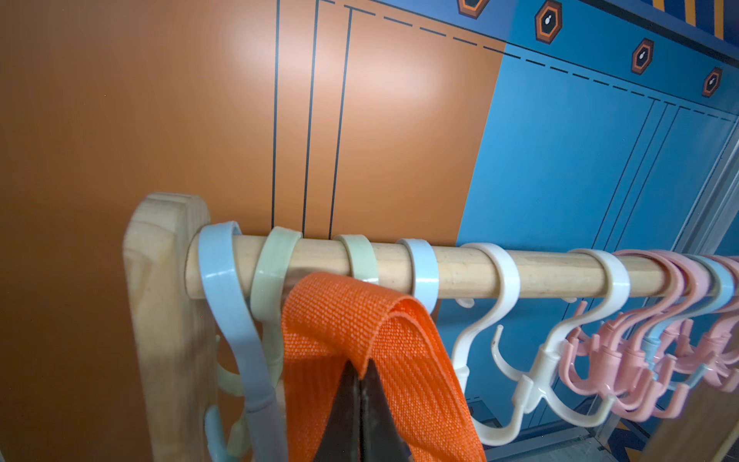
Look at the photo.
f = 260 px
Q1. Which has more distance from the camera: point column 570, row 131 or the green hook seen at column 275, row 260?
A1. point column 570, row 131

Q2. How far is it from the green hook seen at column 275, row 260 over to point column 460, row 61, in m?
A2. about 0.331m

Q3. Which has the lower depth value, point column 460, row 61 or point column 664, row 216?
A3. point column 460, row 61

Q4. For this image, is the camera closer to point column 597, row 78 or not, when compared with point column 338, row 414?
A4. no

Q5. How far would I have to move to get from point column 597, row 78 to point column 664, row 216 in a straight line, in m?
A5. about 0.370m

Q6. How far from the camera would you say point column 534, row 59 is, in m?
A6. about 0.346m

